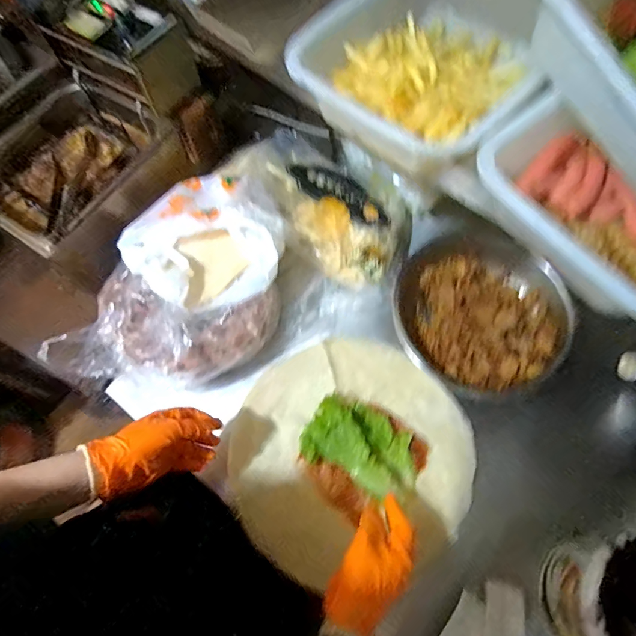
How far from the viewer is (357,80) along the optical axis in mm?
509

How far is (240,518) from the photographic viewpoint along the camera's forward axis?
62.9 centimetres

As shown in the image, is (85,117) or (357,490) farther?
(85,117)

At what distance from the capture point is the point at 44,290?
0.782 m

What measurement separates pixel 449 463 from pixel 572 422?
0.270m

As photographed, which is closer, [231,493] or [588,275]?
[588,275]

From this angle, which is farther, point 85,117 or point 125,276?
point 85,117

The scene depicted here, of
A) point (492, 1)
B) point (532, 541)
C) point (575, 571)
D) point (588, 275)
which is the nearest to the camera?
point (588, 275)

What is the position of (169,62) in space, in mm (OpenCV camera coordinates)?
(-281, -483, 772)

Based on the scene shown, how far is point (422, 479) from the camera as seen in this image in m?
0.633

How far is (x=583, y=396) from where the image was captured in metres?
0.734

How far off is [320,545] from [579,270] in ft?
1.656

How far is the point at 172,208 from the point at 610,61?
62.9 centimetres

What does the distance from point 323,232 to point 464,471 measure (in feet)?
1.523

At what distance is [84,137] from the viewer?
2.610 ft

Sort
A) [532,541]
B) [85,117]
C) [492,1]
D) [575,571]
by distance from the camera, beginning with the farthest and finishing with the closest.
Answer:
[85,117]
[532,541]
[492,1]
[575,571]

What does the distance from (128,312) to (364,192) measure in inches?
18.00

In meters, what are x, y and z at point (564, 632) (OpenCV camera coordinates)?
(0.338, 0.430, 0.560)

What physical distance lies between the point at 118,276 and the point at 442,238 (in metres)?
0.582

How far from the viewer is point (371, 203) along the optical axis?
0.744 meters

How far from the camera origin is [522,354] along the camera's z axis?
2.273 ft

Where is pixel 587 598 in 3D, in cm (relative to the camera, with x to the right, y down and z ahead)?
(31.4, 32.7, 47.7)

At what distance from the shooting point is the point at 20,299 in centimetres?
78.7
